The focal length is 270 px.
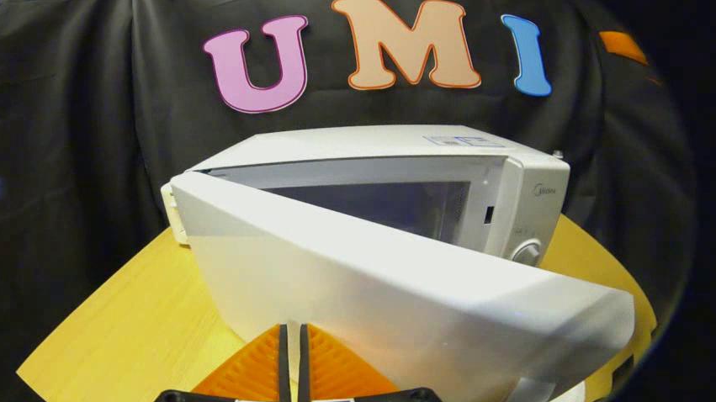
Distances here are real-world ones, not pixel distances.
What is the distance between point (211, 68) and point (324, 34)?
0.344 meters

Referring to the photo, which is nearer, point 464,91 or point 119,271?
point 119,271

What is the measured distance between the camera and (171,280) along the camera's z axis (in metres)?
0.406

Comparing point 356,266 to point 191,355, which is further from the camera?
point 191,355

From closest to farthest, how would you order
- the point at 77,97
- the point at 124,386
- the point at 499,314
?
the point at 499,314
the point at 124,386
the point at 77,97

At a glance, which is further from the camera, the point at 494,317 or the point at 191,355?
the point at 191,355

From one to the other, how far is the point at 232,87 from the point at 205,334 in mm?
694

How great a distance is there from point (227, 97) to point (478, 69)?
0.698 metres

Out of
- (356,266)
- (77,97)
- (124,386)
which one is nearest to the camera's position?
(356,266)

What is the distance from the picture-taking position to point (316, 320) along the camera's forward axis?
0.141 meters

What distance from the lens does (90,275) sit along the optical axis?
41.4 centimetres

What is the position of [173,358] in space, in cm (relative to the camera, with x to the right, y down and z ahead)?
(-23.2, 24.5, 23.8)

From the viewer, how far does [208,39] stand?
567 millimetres

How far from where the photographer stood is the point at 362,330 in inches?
4.81

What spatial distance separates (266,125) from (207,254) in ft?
1.842

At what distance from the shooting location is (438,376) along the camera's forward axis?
0.337 feet

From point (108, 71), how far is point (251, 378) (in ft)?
3.181

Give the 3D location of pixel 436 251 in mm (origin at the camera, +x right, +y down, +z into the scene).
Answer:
(35, 24, 114)

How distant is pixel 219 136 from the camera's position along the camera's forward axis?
695mm

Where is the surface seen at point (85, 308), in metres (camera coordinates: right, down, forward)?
(-0.500, 0.235, 0.269)

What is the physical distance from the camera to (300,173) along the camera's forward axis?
8.74 inches

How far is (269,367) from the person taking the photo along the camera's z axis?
88 mm

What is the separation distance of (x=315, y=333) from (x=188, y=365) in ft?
0.888
